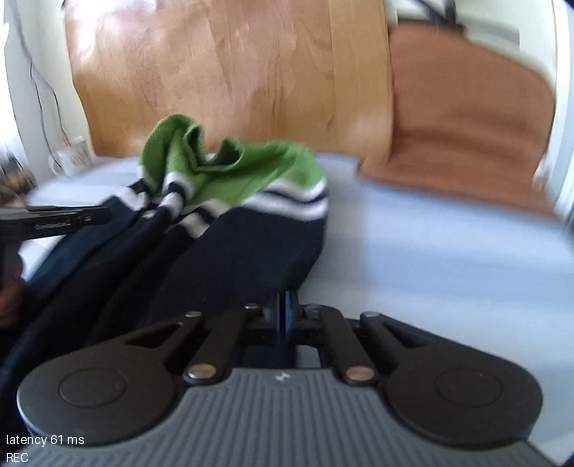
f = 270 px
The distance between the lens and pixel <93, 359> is 5.1cm.
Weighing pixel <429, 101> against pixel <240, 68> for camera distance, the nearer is pixel <429, 101>.
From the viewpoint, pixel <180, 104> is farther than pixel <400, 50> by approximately 13.2cm.
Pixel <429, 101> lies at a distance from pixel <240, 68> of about 27.5cm.
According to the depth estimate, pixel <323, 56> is 30.2cm from the camera.
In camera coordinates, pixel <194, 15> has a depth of 30.7cm.
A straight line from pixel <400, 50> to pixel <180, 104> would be 35.6cm long.
